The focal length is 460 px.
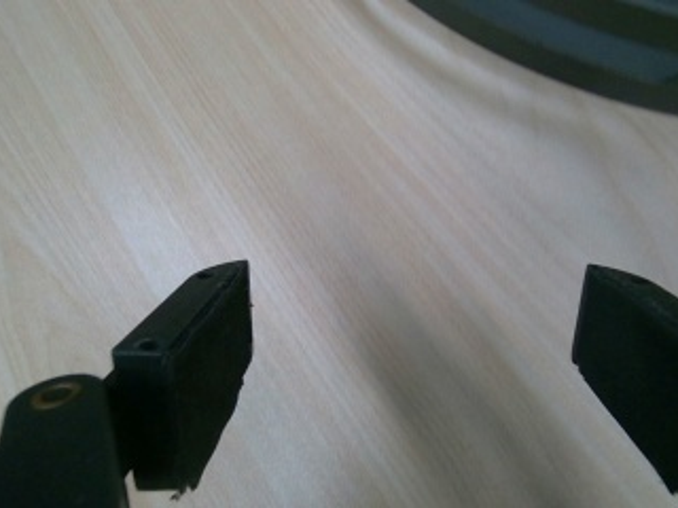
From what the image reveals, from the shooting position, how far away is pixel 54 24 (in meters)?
0.19

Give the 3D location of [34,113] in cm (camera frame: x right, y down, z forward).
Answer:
(-11.5, -5.4, 18.2)

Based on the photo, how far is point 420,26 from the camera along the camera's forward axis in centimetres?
16.0

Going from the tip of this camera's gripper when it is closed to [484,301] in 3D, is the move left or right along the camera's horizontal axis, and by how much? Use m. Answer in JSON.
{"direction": "right", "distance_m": 0.029}

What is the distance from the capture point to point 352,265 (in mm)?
150

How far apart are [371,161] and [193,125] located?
67 mm

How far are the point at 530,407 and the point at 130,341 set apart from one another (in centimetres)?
11.3

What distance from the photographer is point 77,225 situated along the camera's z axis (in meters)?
0.17

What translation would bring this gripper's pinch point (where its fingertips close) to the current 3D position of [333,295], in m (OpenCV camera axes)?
(-0.017, 0.007, 0.038)

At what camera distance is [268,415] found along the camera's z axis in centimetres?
14.7

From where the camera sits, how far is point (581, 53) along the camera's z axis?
5.35 inches

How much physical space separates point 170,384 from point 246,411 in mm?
89

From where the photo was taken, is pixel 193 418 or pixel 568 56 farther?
pixel 568 56

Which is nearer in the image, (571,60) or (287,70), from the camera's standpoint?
(571,60)

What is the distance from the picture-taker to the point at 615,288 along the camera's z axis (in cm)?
8.1

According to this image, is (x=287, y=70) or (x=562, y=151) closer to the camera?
(x=562, y=151)

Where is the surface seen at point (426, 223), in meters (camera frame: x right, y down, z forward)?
(0.029, -0.010, 0.148)

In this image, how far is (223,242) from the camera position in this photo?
159mm

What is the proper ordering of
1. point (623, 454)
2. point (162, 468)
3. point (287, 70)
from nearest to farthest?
point (162, 468) < point (623, 454) < point (287, 70)

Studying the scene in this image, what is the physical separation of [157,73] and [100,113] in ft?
0.09

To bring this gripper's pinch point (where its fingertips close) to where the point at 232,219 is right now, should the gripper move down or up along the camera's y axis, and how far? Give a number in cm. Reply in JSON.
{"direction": "up", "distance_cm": 1.8}

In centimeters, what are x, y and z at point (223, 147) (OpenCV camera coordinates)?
(-4.1, -3.8, 16.6)

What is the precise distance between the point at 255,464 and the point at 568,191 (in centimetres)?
13.1

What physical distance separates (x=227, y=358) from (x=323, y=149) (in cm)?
9.3

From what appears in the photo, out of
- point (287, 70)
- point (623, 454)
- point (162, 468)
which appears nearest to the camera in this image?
point (162, 468)

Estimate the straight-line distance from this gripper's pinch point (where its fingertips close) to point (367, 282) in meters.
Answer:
0.04

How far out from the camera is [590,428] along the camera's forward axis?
12.9 cm
